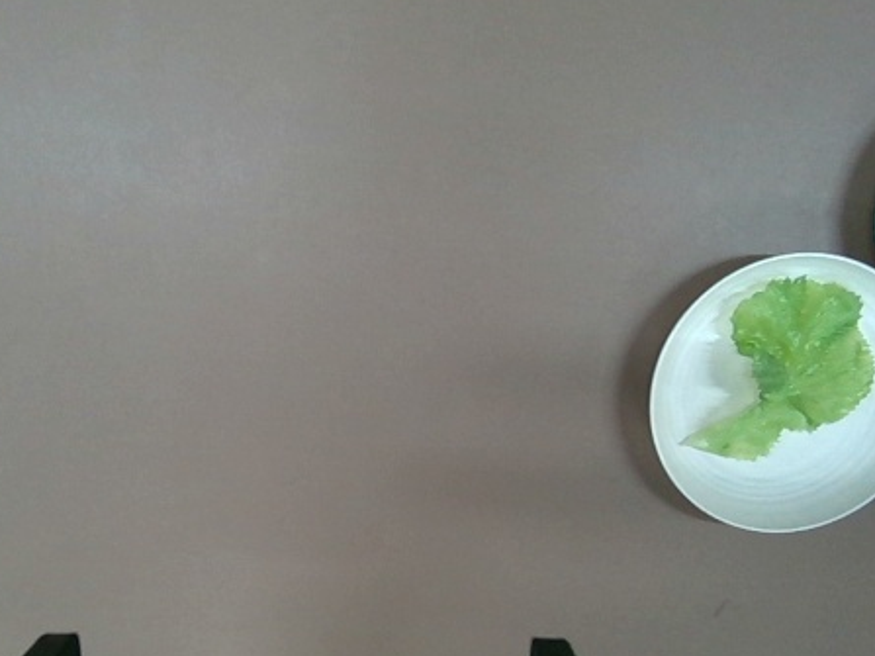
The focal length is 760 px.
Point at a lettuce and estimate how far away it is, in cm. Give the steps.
Location: (797, 328)
Edge pixels: (763, 454), (827, 282)
Apparent span = sqrt((827 - 763)^2 + (454 - 282)^2) = 184 px
Physical span ≈ 14.4 cm
Depth = focal length * physical span / apparent span = 760 * 14.4 / 184 = 59.5 cm
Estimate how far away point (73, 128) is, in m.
0.59
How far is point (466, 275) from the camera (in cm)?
60.6
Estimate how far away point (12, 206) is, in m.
0.60
